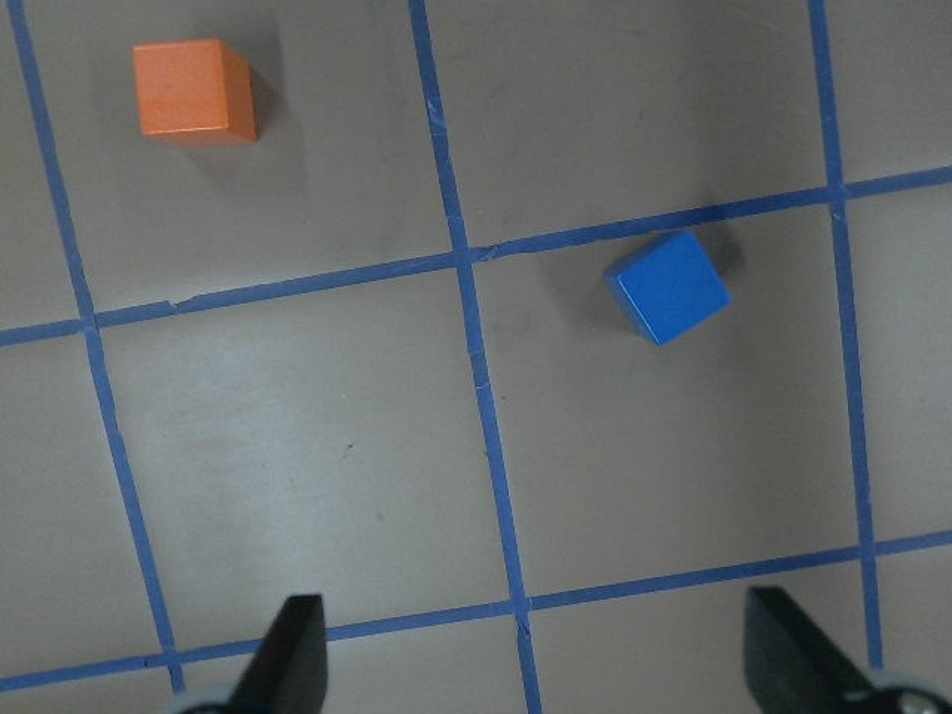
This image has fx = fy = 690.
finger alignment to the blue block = Right: 9.3 cm and up: 7.2 cm.
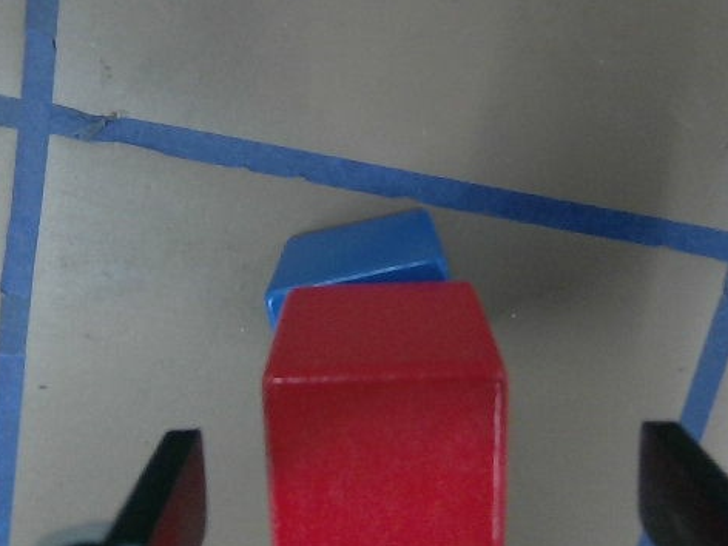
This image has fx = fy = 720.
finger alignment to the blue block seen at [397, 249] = Left: 0.3 cm and up: 3.4 cm.
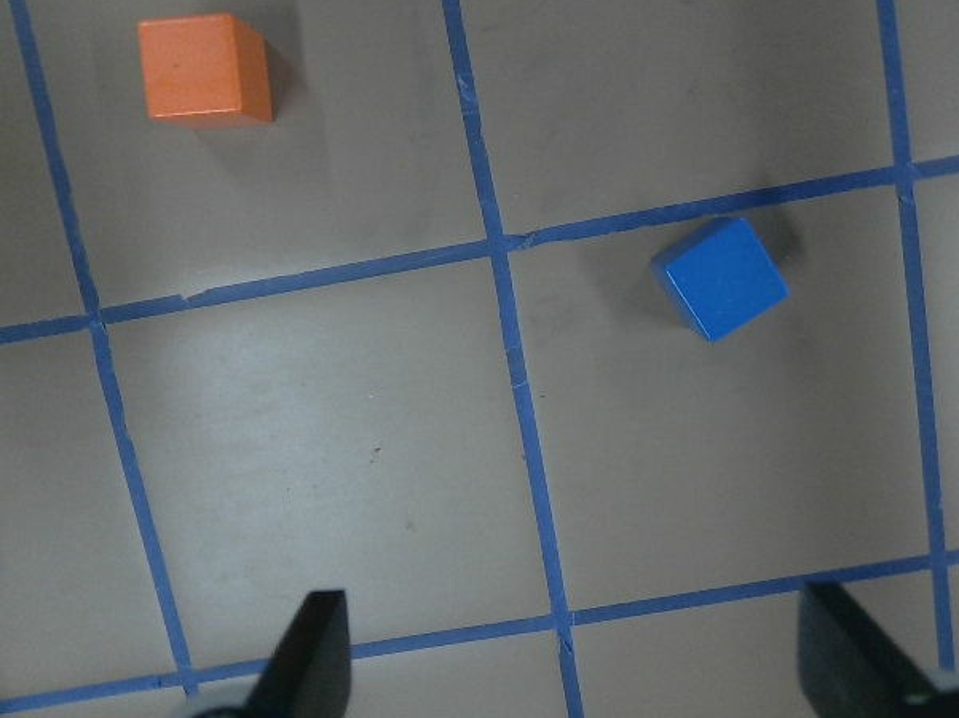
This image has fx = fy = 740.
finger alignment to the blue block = Right: 9.6 cm and up: 6.2 cm.
